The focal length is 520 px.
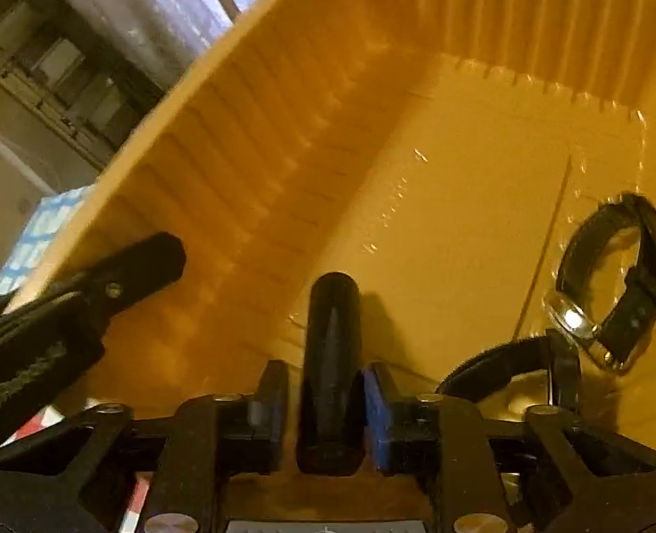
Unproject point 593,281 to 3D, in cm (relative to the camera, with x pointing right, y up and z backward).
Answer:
(10.4, -0.6, -18.9)

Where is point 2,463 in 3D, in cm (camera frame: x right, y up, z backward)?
(-5.0, -3.1, -6.6)

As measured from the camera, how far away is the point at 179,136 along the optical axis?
0.630ft

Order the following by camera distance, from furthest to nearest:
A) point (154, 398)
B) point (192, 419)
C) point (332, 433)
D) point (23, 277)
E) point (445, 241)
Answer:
point (23, 277), point (445, 241), point (154, 398), point (332, 433), point (192, 419)

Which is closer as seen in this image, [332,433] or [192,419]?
[192,419]

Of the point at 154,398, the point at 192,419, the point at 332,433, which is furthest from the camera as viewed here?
the point at 154,398

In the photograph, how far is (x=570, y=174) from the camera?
0.218 meters

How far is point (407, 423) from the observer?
0.303ft

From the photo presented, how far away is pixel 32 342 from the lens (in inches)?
5.14

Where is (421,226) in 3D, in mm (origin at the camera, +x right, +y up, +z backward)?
(40, 17, -221)

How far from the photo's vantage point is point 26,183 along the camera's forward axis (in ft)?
4.818

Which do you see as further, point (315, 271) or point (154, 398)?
point (315, 271)

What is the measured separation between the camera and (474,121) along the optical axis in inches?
9.61

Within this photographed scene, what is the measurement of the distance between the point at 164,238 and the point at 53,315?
59mm

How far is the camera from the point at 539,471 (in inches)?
2.89

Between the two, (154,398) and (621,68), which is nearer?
(154,398)

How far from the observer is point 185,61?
189.5cm

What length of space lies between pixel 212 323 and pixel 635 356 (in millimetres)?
160

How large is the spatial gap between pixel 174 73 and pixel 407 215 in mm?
2026

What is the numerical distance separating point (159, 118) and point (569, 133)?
7.26 inches

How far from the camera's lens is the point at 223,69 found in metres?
0.202

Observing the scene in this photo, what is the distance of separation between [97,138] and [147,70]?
14.18 inches

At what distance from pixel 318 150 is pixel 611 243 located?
141 mm
